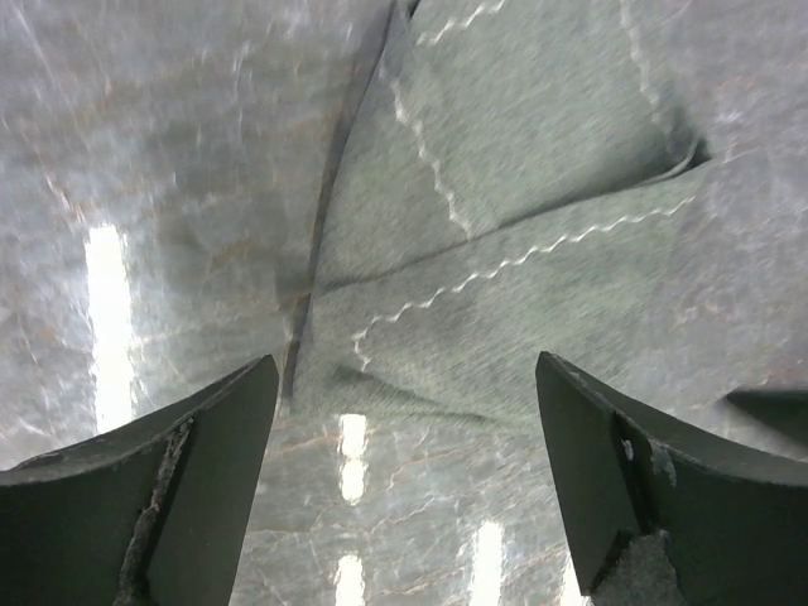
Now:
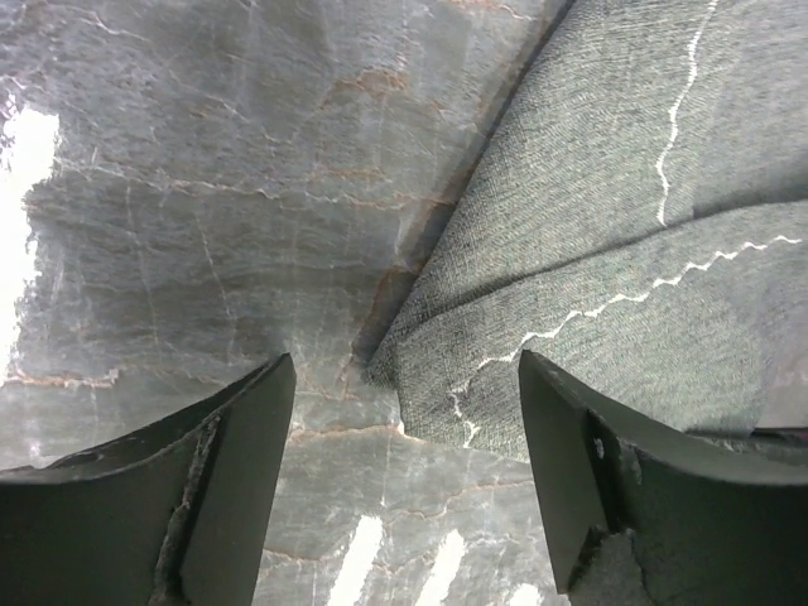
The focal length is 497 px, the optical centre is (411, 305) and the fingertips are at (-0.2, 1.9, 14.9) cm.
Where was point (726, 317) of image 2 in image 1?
[578, 283]
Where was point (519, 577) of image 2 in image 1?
[481, 521]
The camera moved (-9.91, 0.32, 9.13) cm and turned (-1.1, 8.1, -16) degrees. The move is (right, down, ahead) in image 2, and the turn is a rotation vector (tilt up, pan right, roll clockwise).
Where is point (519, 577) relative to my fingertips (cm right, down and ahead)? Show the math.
In image 1: (481, 521)
Lens distortion: small
With the camera's turn undone = (481, 521) rotated by (1.1, -8.1, 16) degrees = (351, 511)
Shift in x = 351 - 519 = -168 px
Pixels from centre = 351 - 411 = -60 px
Depth = (focal length · move right - pixels from centre · move ahead) / shift = (497 · (-9.91) - (-60) · 9.13) / (-168) = (-4925.27 - (-547.8)) / (-168) = -4377.47 / (-168) = 26.1 cm
Right of the camera ≈ 5.8 cm
Down from the camera ≈ 14.5 cm
From the fingertips = (right, down, depth) - fingertips = (5.8, 14.5, 26.1) - (-0.2, 1.9, 14.9) = (6.0, 12.6, 11.2) cm
Would the fingertips close on that exact spot? no
